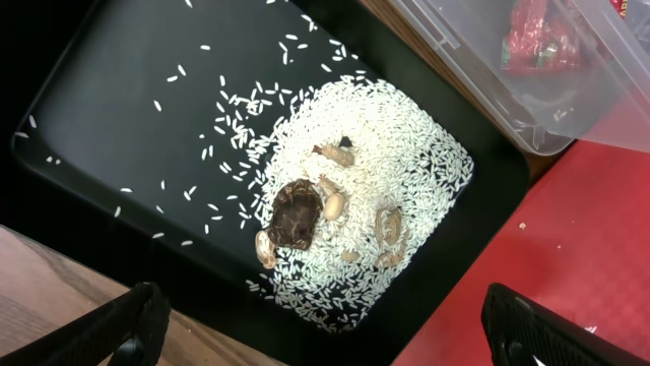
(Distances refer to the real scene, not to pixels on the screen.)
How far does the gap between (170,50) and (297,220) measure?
11.8 centimetres

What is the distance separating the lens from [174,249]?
0.207 m

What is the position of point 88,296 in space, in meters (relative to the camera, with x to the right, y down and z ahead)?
(-0.151, 0.072, 0.208)

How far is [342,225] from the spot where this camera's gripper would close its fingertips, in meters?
0.122

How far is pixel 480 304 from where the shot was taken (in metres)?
0.261

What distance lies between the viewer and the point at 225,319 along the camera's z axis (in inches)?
7.75

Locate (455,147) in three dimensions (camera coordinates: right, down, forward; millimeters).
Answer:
(90, -25, 226)

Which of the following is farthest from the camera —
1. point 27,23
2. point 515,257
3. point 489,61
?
point 515,257

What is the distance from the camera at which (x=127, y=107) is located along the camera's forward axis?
0.608 feet

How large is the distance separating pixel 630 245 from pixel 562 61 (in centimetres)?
19.5

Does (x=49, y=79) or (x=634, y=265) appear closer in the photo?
(x=49, y=79)

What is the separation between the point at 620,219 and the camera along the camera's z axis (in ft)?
0.869

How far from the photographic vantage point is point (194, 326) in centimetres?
22.8

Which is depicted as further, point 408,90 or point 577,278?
point 577,278

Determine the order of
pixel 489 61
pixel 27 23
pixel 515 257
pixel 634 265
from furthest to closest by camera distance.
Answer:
pixel 634 265
pixel 515 257
pixel 489 61
pixel 27 23

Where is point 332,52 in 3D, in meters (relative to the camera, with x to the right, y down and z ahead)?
(0.004, -0.079, 0.197)

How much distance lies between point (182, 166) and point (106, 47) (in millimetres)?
74

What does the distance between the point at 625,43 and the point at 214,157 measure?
0.651 feet

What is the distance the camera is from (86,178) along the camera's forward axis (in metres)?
0.190

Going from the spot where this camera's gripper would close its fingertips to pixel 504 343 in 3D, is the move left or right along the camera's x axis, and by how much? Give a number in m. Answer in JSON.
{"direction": "right", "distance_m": 0.047}

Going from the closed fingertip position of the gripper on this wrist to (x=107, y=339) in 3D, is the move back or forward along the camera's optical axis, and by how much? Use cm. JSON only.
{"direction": "back", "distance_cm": 2.4}

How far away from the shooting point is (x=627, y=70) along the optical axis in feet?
0.426

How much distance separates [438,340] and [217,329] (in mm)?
174

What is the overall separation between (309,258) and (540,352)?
0.165 metres

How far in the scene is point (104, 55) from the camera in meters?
0.177

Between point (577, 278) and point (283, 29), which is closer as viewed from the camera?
point (283, 29)

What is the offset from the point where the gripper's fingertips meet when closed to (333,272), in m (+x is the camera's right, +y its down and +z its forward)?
(0.007, 0.028, 0.135)
